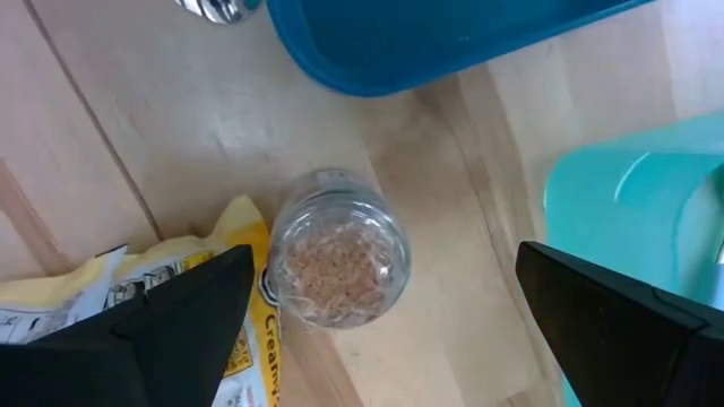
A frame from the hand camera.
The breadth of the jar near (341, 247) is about 0.036 metres.
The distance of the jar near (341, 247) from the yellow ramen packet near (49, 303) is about 0.103 metres.
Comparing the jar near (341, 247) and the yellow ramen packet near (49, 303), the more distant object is the yellow ramen packet.
